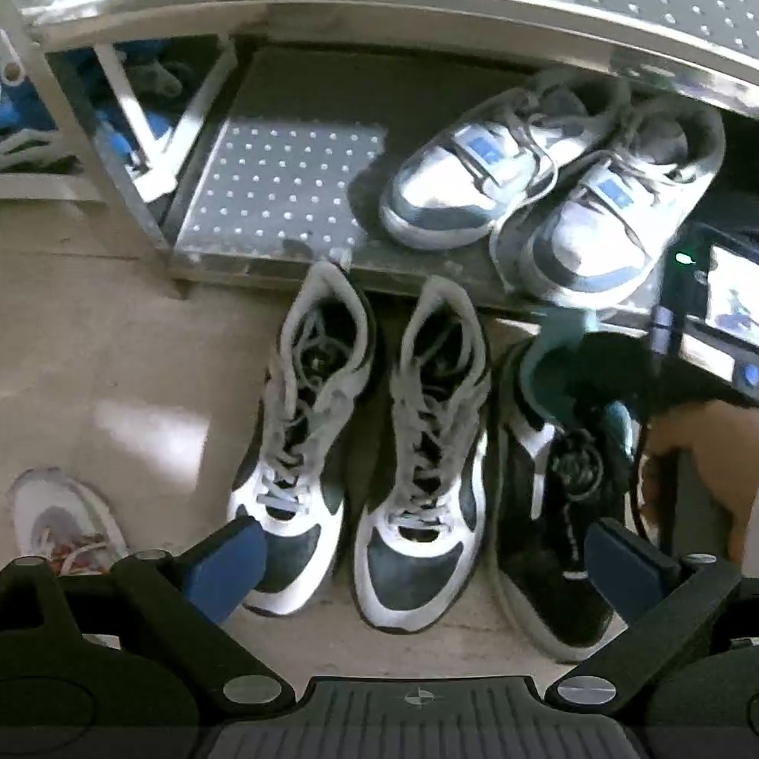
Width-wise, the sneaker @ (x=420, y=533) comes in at 3 inches.
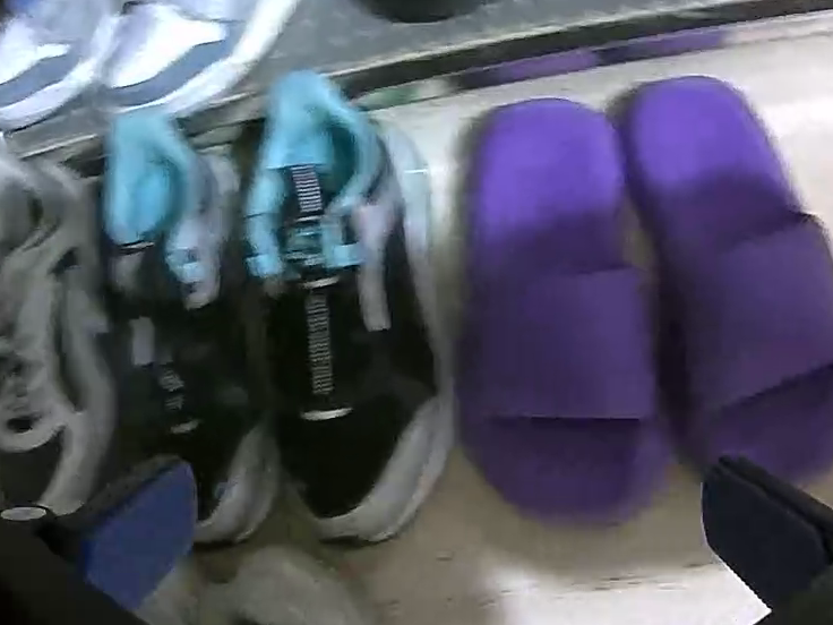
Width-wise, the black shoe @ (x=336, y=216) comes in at 4 inches.
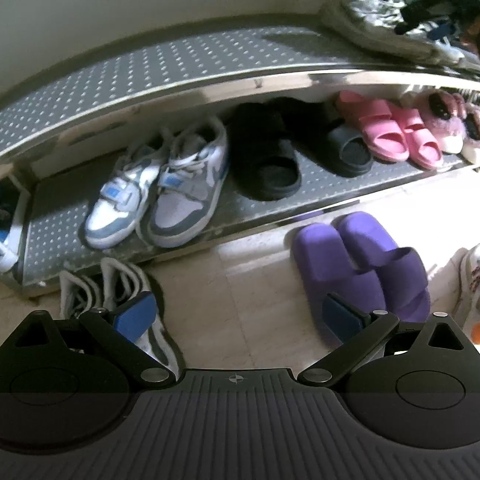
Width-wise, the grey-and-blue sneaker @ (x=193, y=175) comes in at 4 inches.
